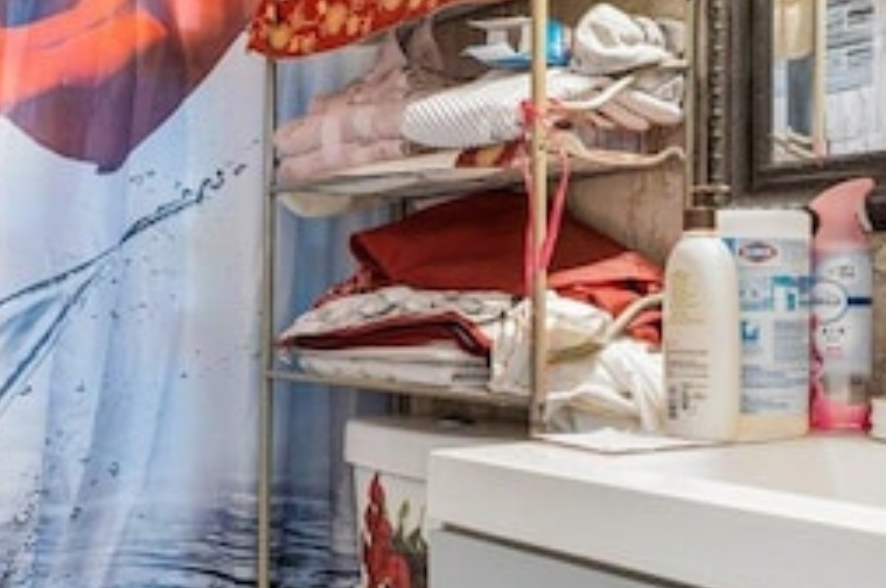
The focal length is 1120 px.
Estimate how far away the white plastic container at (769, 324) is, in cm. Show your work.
Opposite edges: (763, 207), (763, 440)
Actual size ≈ 22.0 cm
Size in pixels = 440 - 207 = 233 px
Depth = focal length · actual size / size in pixels = 1120 · 22.0 / 233 = 105.8 cm
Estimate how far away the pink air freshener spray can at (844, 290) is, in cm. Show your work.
Opposite edges: (842, 180), (842, 433)
Actual size ≈ 24.5 cm
Size in pixels = 433 - 180 = 253 px
Depth = focal length · actual size / size in pixels = 1120 · 24.5 / 253 = 108.5 cm
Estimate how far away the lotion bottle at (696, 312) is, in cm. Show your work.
Opposite edges: (702, 208), (700, 442)
Actual size ≈ 21.6 cm
Size in pixels = √((702 - 700)² + (442 - 208)²) = 234 px
Depth = focal length · actual size / size in pixels = 1120 · 21.6 / 234 = 103.4 cm
